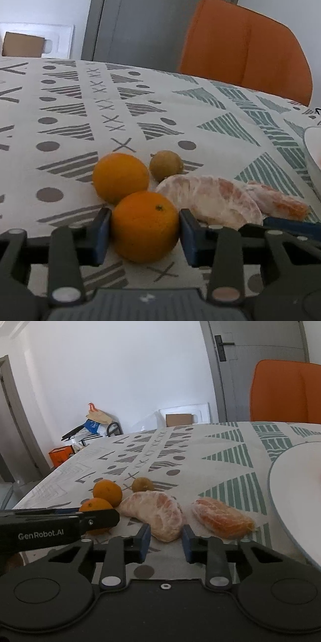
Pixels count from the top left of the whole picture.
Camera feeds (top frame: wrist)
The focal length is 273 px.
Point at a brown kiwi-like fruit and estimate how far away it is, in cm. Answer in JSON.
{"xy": [166, 165], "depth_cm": 20.7}
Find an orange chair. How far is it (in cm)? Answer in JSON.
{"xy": [244, 53], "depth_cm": 72.9}
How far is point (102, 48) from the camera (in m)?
1.521
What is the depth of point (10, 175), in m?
0.177
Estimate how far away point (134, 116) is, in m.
0.282
